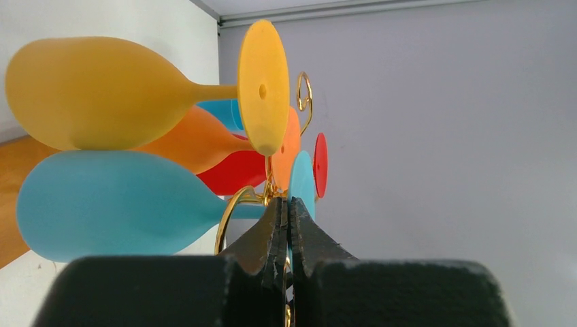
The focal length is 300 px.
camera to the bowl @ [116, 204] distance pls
About 6.0 inches.

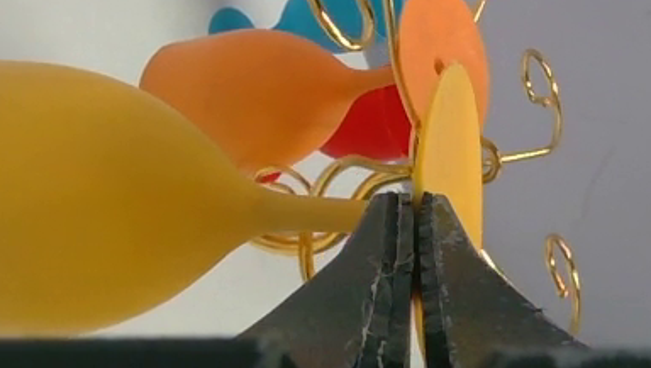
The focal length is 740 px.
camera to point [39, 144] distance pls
About 7.6 inches.

